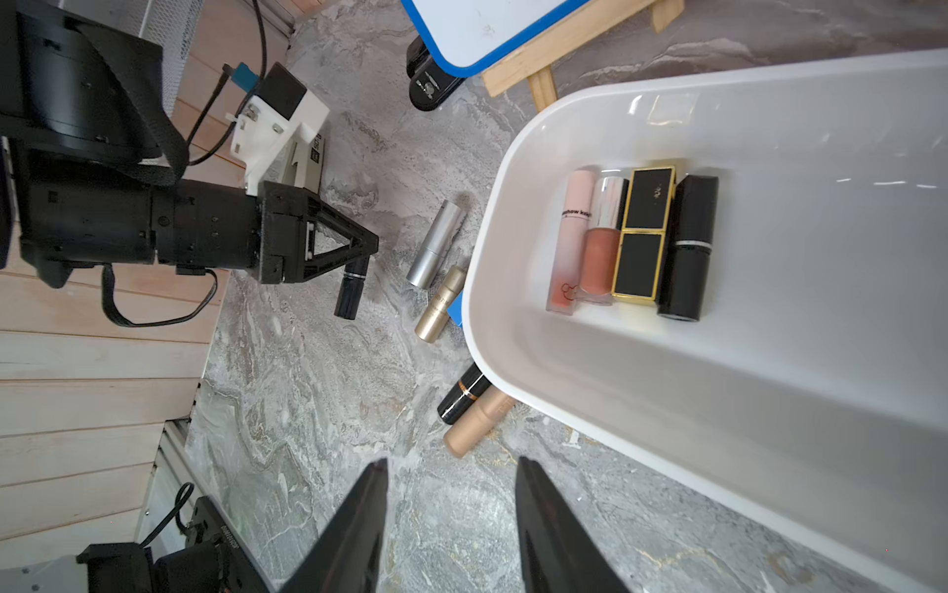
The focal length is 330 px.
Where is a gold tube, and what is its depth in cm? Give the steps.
Position in the image: (432, 319)
Endpoints: (422, 339), (461, 270)
Apparent size = √((461 - 422)² + (339 - 270)²) = 79 px
Physical size ≈ 6.6 cm
Depth = focal length · physical size / apparent size = 330 · 6.6 / 79 = 27.6 cm
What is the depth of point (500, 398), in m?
0.233
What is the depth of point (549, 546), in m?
0.072
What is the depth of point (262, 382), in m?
0.447
